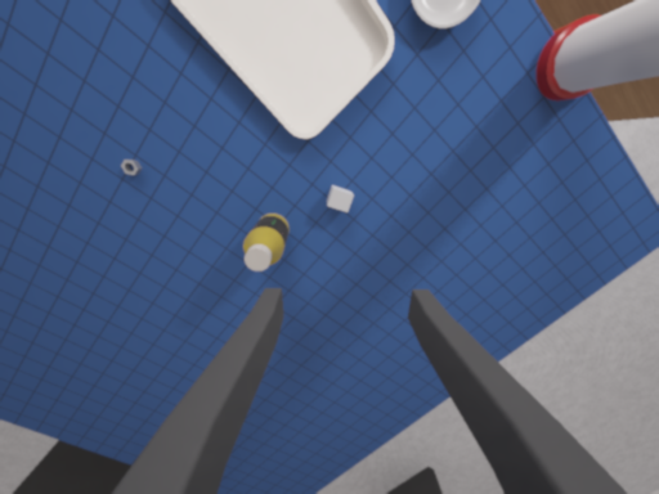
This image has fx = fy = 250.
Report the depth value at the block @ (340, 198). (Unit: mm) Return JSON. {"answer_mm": 363}
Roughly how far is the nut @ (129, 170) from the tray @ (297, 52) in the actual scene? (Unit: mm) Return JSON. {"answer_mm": 288}
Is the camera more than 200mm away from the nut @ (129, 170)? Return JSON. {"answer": true}
